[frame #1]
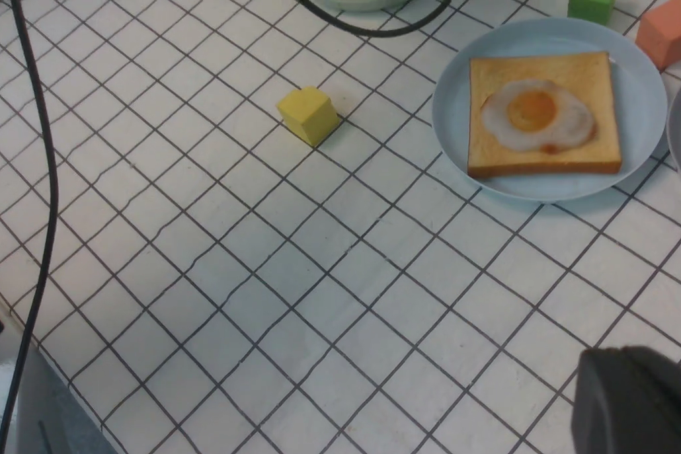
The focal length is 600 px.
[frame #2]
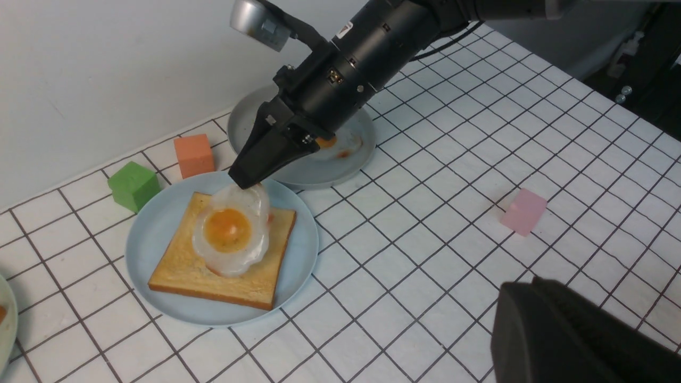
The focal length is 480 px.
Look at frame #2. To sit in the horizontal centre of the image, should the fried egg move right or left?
right
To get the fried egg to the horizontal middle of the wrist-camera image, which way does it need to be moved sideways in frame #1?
left
